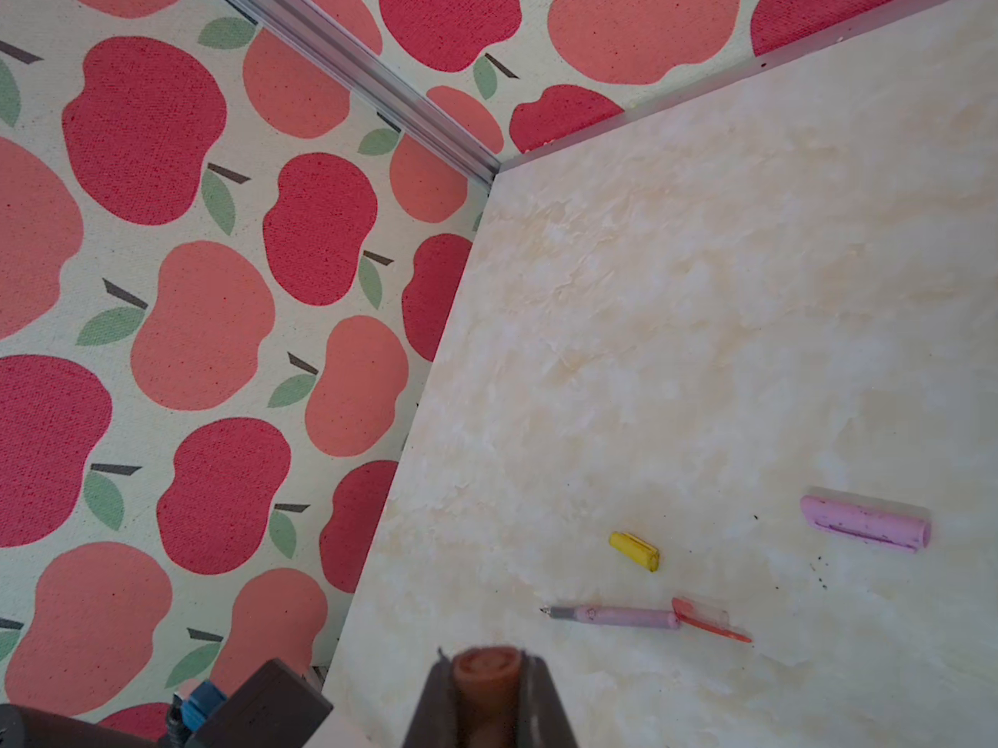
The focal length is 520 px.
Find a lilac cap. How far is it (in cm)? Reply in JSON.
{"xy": [867, 522], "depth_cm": 27.3}
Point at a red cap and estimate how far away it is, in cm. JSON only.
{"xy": [711, 620], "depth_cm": 32.9}
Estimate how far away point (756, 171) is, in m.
0.408
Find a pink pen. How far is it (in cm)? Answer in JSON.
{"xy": [615, 616], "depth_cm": 37.3}
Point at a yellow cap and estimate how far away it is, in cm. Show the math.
Pixel: (634, 551)
Opposite edges: (612, 534), (659, 564)
Span in pixels = √((659 − 612)² + (564 − 534)²) = 56 px
Physical span ≈ 3.8 cm
Distance from the camera = focal length × physical span ÷ span in pixels = 520 × 3.8 ÷ 56 = 35.3 cm
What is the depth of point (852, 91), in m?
0.366
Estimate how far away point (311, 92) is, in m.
0.661
